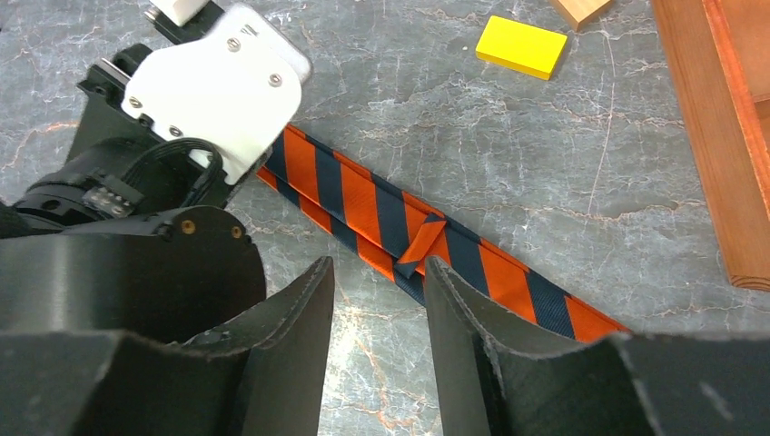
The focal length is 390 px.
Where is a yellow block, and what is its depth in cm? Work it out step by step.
Location: (519, 45)
Endpoints: (482, 34), (557, 58)
Span in pixels = √((557 - 482)² + (58 - 34)²) = 79 px
Physical span ≈ 4.9 cm
Distance = focal length · physical span / span in pixels = 390 · 4.9 / 79 = 24.2 cm
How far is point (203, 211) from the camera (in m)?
0.12
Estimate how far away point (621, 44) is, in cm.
23.8
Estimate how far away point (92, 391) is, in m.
0.03
